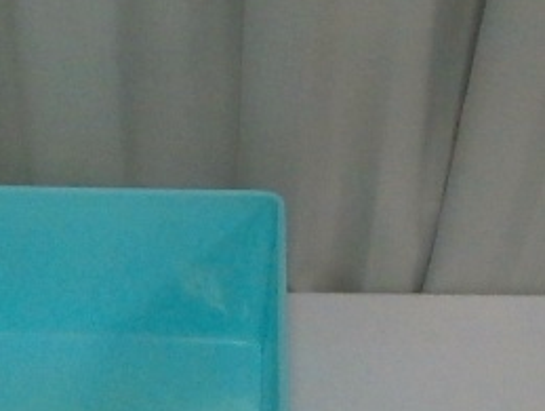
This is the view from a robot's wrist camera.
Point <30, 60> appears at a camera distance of 480 mm.
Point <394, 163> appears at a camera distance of 525 mm.
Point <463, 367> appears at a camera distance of 520 mm.
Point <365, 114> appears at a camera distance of 508 mm.
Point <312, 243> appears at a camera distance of 560 mm.
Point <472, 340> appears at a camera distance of 544 mm.
